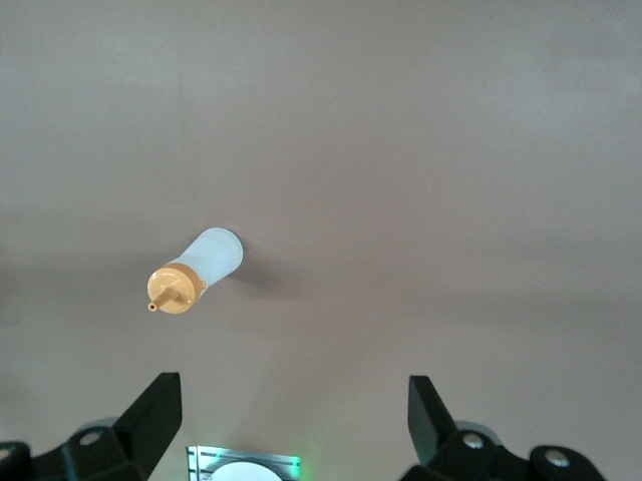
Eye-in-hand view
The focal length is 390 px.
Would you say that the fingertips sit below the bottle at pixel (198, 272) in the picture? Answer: Yes.
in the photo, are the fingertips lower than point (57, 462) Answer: No.
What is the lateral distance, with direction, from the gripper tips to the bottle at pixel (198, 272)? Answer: 5.0 in left.
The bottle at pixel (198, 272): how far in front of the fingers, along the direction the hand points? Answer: 10.6 in.
